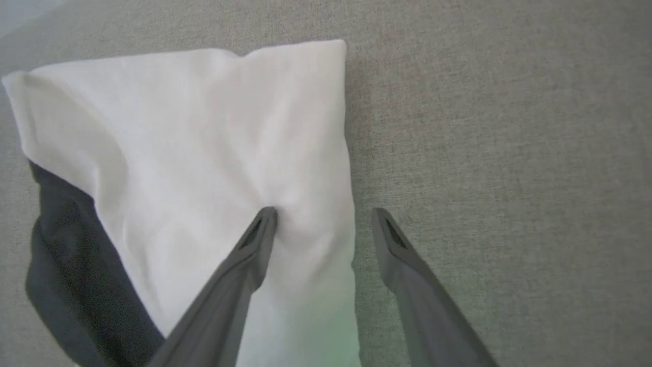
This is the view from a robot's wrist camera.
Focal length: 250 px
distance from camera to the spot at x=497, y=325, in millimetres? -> 112 millimetres.
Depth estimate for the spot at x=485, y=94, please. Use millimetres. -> 134 millimetres.
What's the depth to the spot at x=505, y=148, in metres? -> 0.126 metres.
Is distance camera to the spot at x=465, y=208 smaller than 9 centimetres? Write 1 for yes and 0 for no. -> 0
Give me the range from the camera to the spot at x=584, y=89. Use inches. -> 4.9 inches.
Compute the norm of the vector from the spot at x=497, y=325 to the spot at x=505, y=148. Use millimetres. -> 85 millimetres.
